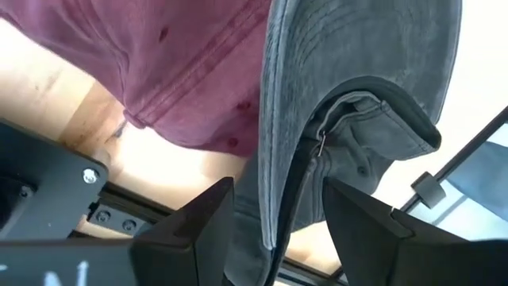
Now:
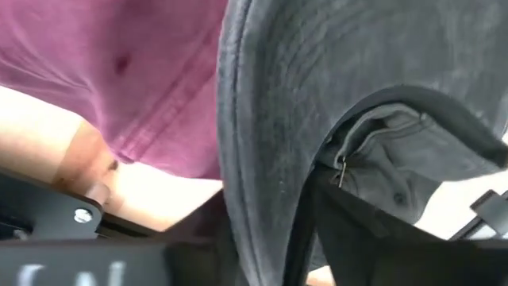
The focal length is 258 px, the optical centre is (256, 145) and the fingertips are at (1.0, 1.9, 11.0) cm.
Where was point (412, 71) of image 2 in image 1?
[378, 65]
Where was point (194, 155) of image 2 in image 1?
[207, 119]
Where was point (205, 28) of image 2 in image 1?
[231, 13]
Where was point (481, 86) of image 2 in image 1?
[423, 84]
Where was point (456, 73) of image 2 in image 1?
[407, 71]
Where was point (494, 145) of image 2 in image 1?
[430, 131]
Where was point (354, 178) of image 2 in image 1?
[328, 153]
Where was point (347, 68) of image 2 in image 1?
[333, 56]
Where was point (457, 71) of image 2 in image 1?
[408, 70]
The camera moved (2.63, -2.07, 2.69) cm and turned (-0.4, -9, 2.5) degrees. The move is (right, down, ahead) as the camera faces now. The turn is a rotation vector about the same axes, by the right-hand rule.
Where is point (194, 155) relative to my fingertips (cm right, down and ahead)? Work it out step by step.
Same point in image 1: (207, 119)
Lens distortion: small
Without the rotation = (207, 119) rotated by (0.4, 9, -2.5) degrees = (247, 119)
Parallax in x = 247 - 194 = 53 px
Pixels from centre = 247 - 256 = -9 px
Depth = (focal length * move right - pixels from centre * move ahead) / parallax = (258 * 2.63 - (-9) * 2.69) / 53 = (678.54 - (-24.21)) / 53 = 702.75 / 53 = 13.3 cm
Right of the camera = (x - centre x) * depth / focal length = (194 - 256) * 13.3 / 258 = -3.2 cm
Down from the camera = (y - centre y) * depth / focal length = (155 - 145) * 13.3 / 258 = 0.5 cm
From the fingertips = (right, down, depth) - fingertips = (-3.2, 0.5, 13.3) - (1.0, 1.9, 11.0) = (-4.2, -1.4, 2.3) cm
Would the fingertips close on that exact spot? no
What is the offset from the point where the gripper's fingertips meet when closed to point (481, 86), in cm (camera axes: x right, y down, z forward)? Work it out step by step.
Same point in image 1: (423, 84)
Lens distortion: small
Without the rotation = (423, 84) rotated by (0.4, 9, -2.5) degrees = (485, 65)
Parallax in y = 65 - 86 = -21 px
Pixels from centre = 65 - 145 = -80 px
Depth = (focal length * move down - pixels from centre * move ahead) / parallax = (258 * (-2.07) - (-80) * 2.69) / (-21) = (-534.06 - (-215.2)) / (-21) = -318.86 / (-21) = 15.2 cm
Right of the camera ~ 13.5 cm
Down from the camera ~ -3.5 cm
From the fingertips = (right, down, depth) - fingertips = (13.5, -3.5, 15.2) - (1.0, 1.9, 11.0) = (12.5, -5.4, 4.2) cm
Would the fingertips close on that exact spot? no
